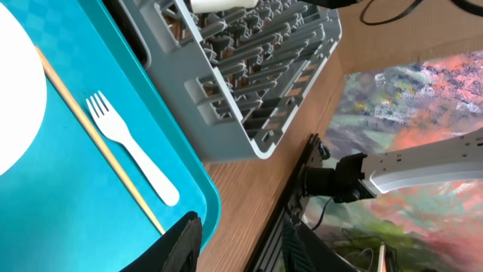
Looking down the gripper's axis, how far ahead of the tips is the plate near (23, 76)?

Estimated 13.4 centimetres.

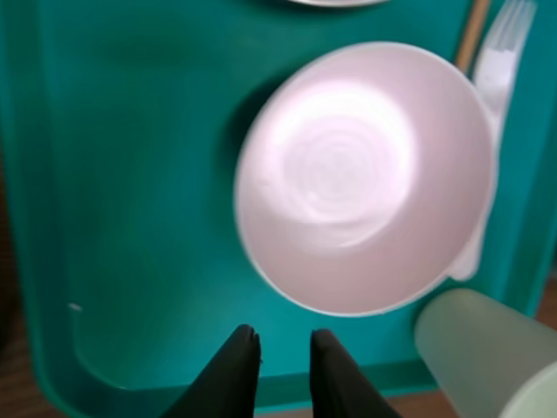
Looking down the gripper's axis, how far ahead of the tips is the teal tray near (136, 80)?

Estimated 10.7 centimetres.

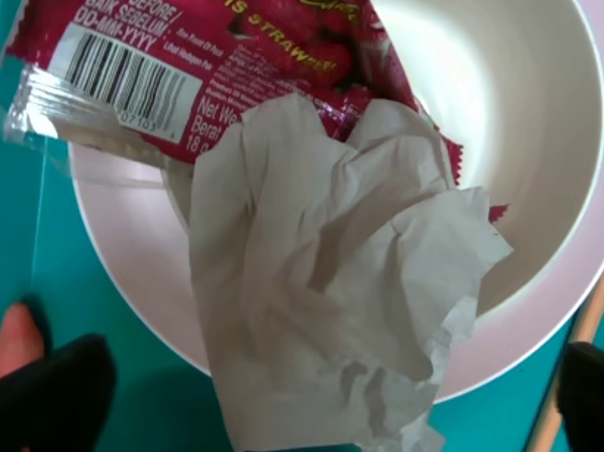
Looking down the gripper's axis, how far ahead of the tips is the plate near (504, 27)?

Estimated 9.3 centimetres.

